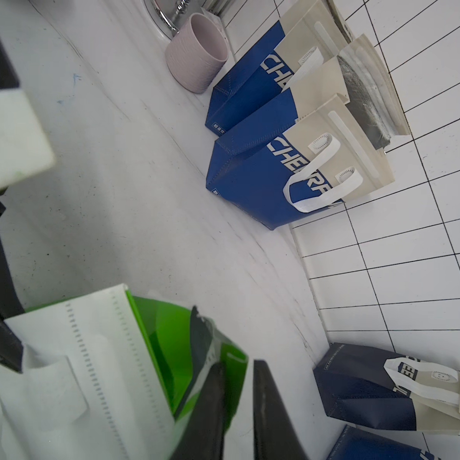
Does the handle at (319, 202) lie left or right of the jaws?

Right.

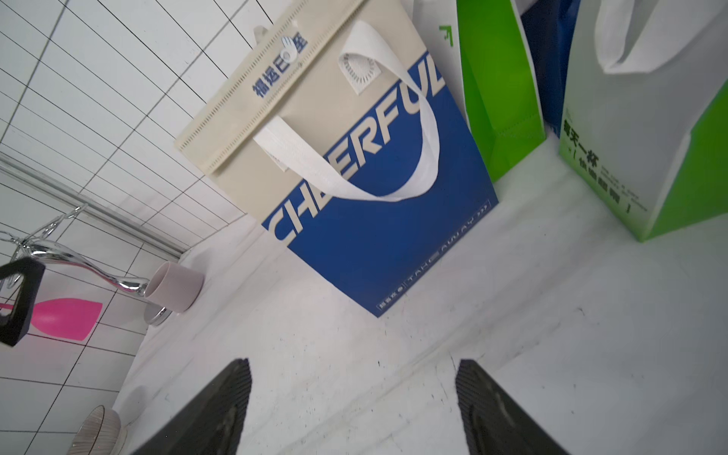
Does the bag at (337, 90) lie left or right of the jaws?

Left.

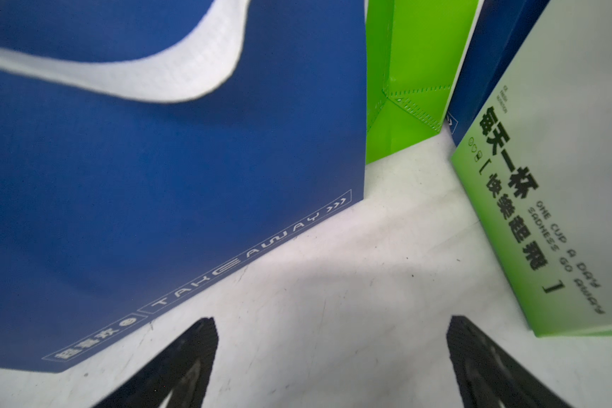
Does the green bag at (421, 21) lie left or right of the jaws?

Right.

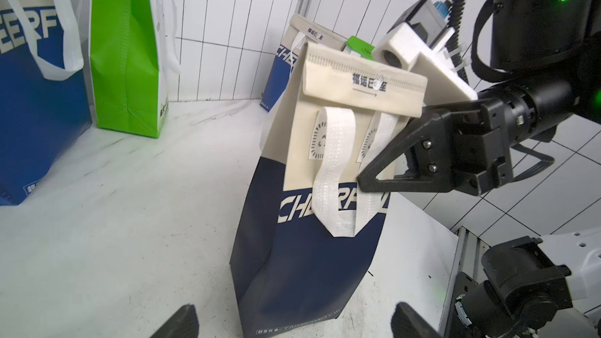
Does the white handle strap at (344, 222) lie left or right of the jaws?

Right.

